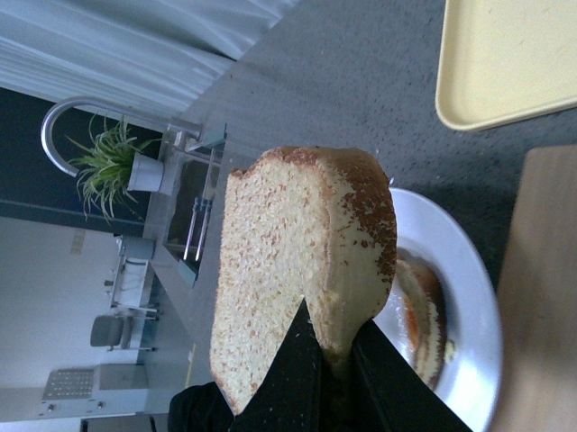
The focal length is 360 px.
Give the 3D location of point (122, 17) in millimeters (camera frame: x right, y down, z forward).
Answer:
(-346, -421, 737)

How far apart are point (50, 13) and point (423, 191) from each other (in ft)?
2.895

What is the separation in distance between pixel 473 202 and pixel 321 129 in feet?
0.777

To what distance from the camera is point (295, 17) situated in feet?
1.840

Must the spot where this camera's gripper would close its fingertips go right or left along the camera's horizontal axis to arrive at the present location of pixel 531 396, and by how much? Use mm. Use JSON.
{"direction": "right", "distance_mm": 106}

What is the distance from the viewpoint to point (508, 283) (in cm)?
18.5

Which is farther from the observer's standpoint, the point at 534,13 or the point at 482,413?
the point at 534,13

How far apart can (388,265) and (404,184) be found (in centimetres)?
22.6

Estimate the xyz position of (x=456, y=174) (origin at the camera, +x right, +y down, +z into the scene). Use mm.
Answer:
(115, -32, 245)

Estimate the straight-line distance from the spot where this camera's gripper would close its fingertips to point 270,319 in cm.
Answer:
2.7

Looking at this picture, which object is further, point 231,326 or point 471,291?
point 471,291

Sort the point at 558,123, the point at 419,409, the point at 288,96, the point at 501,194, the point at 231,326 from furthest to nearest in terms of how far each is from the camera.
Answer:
the point at 288,96 → the point at 501,194 → the point at 558,123 → the point at 231,326 → the point at 419,409

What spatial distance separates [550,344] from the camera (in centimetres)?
16.4

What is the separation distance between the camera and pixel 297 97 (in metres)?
0.503

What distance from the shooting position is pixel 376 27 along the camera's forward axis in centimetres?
36.1

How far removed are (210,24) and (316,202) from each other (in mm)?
759

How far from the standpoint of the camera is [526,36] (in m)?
0.214

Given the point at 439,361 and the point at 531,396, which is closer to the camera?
the point at 531,396

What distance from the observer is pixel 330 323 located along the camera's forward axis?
0.253 feet

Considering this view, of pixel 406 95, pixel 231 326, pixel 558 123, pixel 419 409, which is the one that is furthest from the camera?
pixel 406 95

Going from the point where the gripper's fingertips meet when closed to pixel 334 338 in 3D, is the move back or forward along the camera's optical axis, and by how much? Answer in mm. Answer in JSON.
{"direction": "back", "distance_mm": 24}

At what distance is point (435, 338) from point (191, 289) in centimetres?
70.9

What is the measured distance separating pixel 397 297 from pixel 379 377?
0.172 m

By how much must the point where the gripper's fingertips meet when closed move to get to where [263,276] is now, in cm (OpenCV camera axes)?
(-1.7, -0.2, 3.0)

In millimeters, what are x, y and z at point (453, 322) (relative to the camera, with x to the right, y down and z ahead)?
(96, 59, 207)

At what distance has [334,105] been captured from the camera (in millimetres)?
409

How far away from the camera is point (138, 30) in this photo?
2.528 feet
